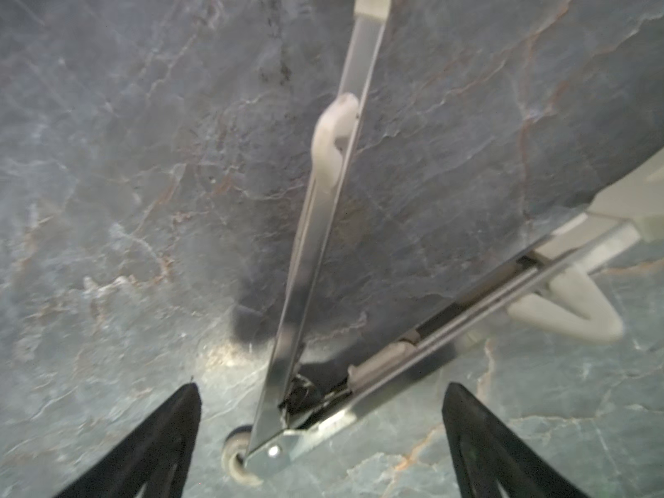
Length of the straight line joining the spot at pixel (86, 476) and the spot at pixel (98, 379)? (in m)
roughly 0.073m
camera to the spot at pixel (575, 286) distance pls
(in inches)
roughly 3.1in
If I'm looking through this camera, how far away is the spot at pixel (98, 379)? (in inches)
roughly 4.7in
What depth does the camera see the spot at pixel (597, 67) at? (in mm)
roughly 94mm
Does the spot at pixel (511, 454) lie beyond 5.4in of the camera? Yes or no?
no
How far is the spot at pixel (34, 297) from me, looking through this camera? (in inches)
roughly 4.4in
